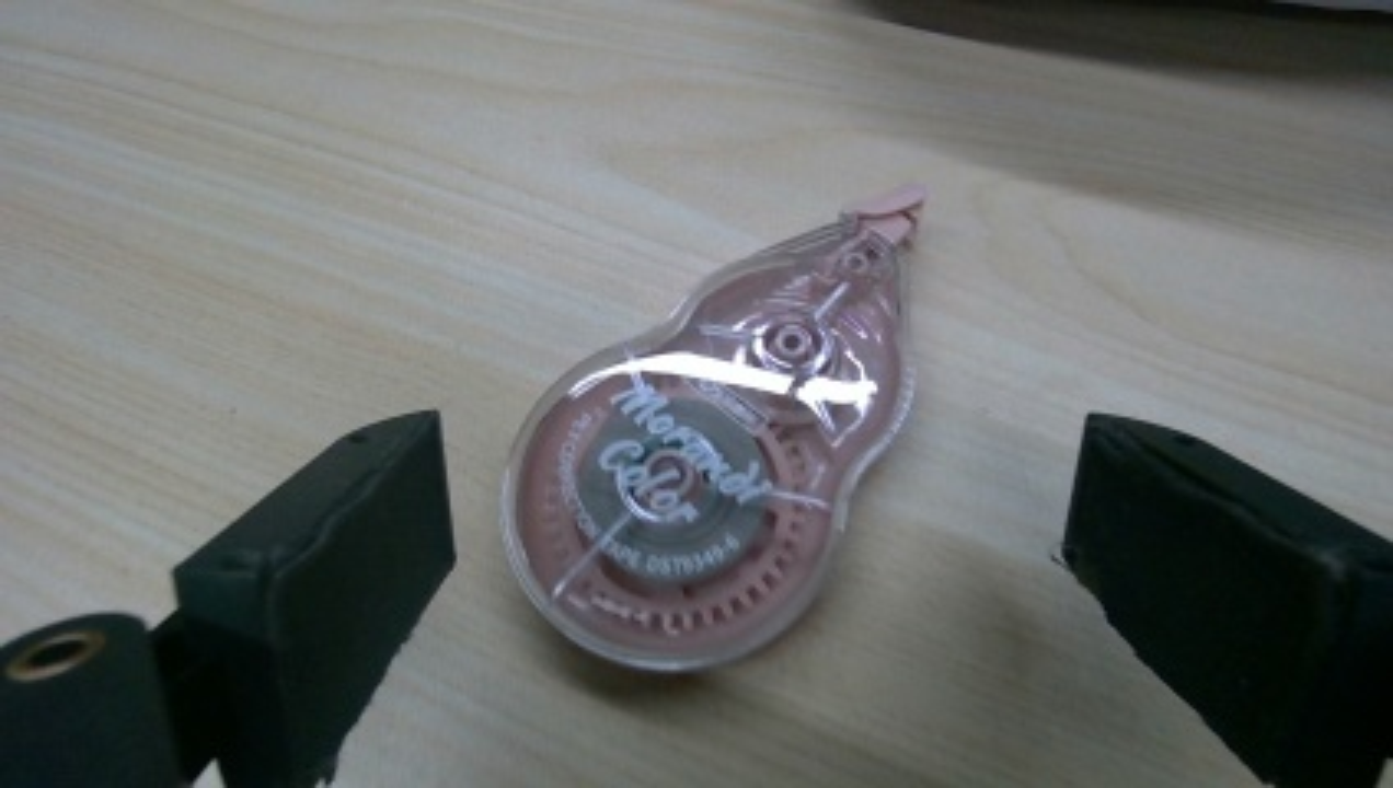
will need to grip the little pink correction tape dispenser, how wide is it
A rough figure will do. Tell me briefly.
Roughly 48 millimetres.
Looking at this picture, how long is the little pink correction tape dispenser? A rough figure will do. Tell me briefly.
Probably 71 millimetres.
